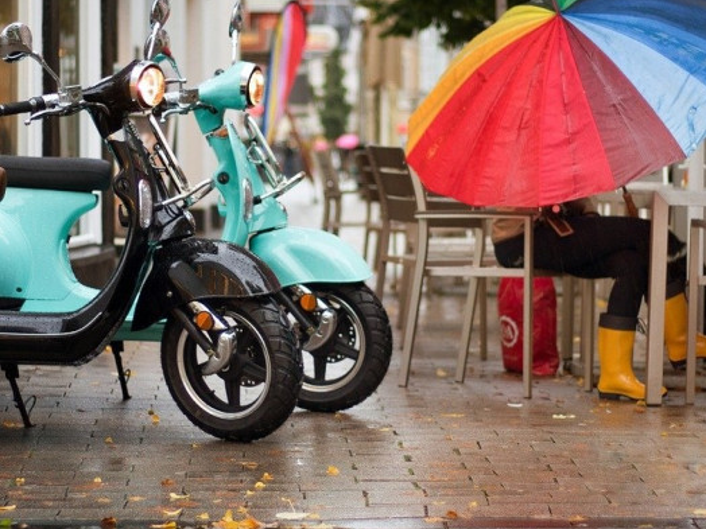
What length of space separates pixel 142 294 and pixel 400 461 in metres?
1.28

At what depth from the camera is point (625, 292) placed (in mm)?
9796

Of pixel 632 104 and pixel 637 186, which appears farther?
pixel 637 186

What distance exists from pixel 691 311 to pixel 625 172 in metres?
1.22

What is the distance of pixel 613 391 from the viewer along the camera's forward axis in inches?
385

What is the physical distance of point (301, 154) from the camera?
55957 mm

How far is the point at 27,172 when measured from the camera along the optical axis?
9.04m

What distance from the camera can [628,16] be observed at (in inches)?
363

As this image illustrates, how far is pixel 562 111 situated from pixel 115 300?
1905mm

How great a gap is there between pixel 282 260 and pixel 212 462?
4.93 feet

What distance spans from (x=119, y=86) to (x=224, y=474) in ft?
5.57

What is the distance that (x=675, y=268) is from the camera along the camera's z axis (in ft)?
32.9

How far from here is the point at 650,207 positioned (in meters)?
10.1

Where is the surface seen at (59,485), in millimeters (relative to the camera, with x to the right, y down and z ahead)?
(-951, 716, 7478)

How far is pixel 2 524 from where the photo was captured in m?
6.77

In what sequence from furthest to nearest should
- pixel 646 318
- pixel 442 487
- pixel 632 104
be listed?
pixel 646 318
pixel 632 104
pixel 442 487

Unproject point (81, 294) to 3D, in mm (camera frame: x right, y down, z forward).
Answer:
(-1050, 114, 8878)

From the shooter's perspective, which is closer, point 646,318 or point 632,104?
point 632,104

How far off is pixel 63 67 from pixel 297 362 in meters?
6.48

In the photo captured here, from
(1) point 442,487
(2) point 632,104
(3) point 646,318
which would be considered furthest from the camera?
(3) point 646,318

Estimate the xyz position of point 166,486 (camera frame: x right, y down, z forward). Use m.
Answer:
(-0.60, 0.72, 7.43)

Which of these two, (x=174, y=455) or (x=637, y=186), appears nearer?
(x=174, y=455)

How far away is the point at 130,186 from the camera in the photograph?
28.4 ft
